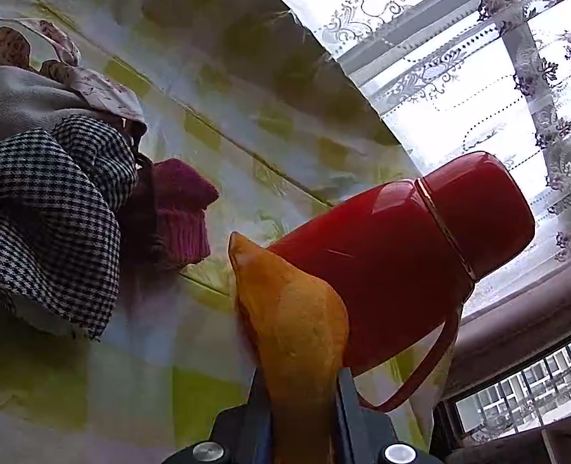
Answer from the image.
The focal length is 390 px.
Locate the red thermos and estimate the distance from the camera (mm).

(402, 251), 252 mm

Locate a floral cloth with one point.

(67, 49)

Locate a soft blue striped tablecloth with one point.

No soft blue striped tablecloth in view.

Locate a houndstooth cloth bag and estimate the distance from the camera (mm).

(48, 219), 153 mm

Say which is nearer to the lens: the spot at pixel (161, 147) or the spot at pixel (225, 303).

The spot at pixel (225, 303).

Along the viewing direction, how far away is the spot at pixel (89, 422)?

About 158 mm.

